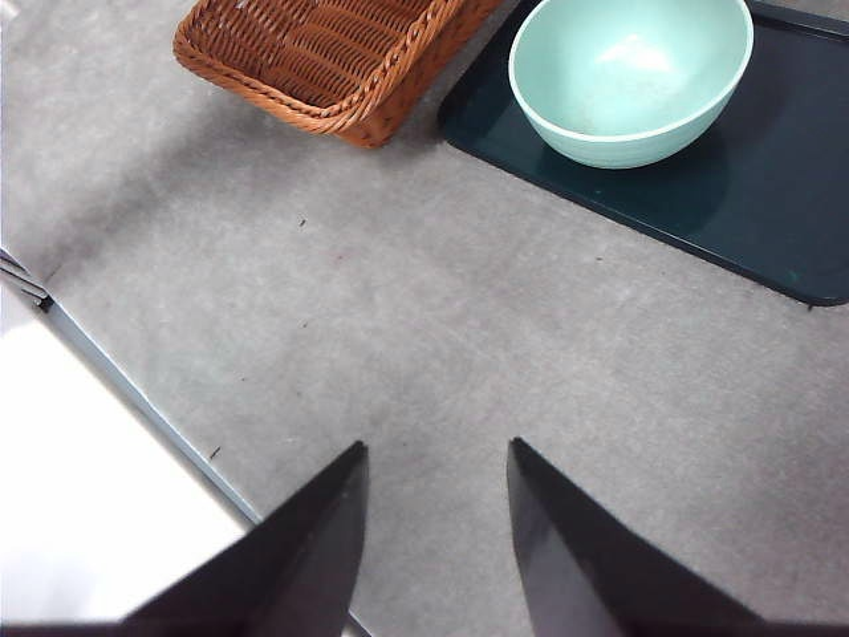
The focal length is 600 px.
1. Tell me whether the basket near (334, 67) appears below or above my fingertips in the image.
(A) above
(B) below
(A)
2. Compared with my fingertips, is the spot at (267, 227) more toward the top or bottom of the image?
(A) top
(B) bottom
(A)
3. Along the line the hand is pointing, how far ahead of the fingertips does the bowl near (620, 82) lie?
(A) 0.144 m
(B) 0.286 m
(B)
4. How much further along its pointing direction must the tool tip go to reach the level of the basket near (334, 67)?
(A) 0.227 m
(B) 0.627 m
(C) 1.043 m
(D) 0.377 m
(D)
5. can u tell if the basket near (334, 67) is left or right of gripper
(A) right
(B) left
(B)
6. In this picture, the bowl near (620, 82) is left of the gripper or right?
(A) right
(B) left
(A)
